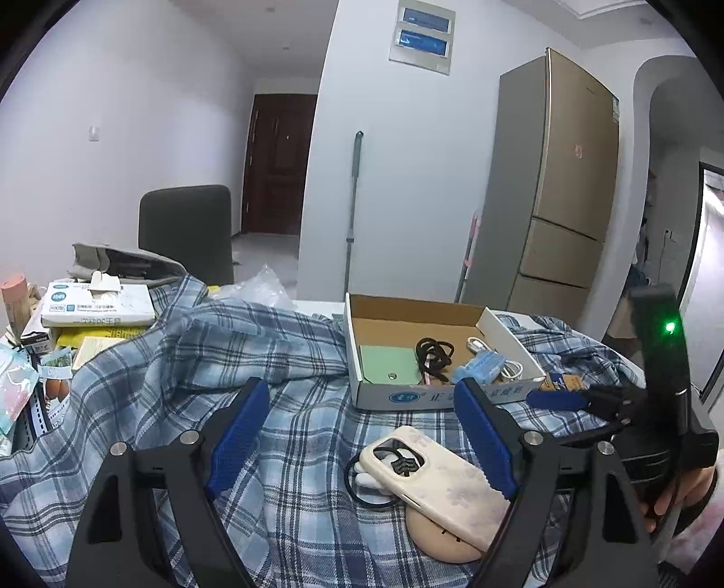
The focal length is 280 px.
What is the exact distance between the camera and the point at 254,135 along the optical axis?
10.637 ft

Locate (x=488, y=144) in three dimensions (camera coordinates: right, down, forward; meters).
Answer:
(0.681, -0.866, 1.209)

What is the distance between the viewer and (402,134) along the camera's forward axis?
1.184 metres

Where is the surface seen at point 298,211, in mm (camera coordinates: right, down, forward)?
(-906, -1344, 3779)

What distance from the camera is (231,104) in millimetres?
2387

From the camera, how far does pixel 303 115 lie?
317.2 cm

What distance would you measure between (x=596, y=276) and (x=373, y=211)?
1.328 metres

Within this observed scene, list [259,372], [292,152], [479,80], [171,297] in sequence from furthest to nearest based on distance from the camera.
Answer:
[292,152] > [479,80] > [171,297] > [259,372]

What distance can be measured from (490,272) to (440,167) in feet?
1.959

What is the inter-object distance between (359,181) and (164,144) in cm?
166.7

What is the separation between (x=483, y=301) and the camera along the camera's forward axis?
1.329 m

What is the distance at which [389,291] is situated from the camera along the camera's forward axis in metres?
1.532

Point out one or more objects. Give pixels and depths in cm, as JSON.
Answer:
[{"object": "plaid cloth", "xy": [290, 362], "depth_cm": 27.2}, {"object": "phone case", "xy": [437, 476], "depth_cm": 17.8}]

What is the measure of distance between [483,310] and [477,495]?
334mm

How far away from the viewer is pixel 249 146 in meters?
3.307

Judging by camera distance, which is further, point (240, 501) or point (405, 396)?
point (405, 396)

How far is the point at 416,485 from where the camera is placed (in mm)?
167

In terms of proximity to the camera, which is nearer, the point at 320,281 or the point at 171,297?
the point at 171,297
